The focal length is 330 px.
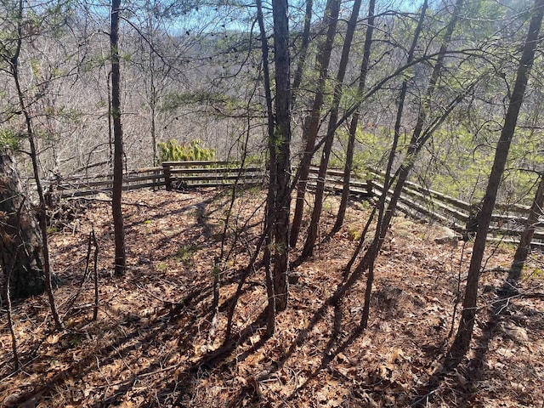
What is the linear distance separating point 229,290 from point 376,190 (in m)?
7.55

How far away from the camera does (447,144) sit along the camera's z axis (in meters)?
5.74

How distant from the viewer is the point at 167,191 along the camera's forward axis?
11.0 m

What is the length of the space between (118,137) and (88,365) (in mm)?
2994

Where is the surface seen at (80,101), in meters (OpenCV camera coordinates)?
(-7.37, -3.94, 12.64)

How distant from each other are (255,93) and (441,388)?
386 cm

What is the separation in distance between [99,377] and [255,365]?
5.71 feet

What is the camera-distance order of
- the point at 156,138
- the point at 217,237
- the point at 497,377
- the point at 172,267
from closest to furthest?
the point at 497,377, the point at 172,267, the point at 217,237, the point at 156,138

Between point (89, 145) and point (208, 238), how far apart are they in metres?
8.24

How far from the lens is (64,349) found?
392 cm

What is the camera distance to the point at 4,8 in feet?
9.30

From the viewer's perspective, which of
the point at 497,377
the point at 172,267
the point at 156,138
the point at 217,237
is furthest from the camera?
the point at 156,138

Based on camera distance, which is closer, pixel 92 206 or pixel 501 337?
pixel 501 337

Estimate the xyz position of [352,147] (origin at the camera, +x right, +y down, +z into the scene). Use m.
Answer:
(1.38, -0.97, 5.65)

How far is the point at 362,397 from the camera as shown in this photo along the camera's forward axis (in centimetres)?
350

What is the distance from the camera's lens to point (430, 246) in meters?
7.27

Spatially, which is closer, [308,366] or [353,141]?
[308,366]

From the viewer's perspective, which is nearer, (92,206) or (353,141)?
(353,141)

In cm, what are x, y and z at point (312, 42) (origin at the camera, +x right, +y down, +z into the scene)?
(58, -231, 469)

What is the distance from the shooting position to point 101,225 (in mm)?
7664

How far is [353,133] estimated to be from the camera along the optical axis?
557 cm

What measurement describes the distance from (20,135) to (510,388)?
213 inches

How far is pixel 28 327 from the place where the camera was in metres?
4.21
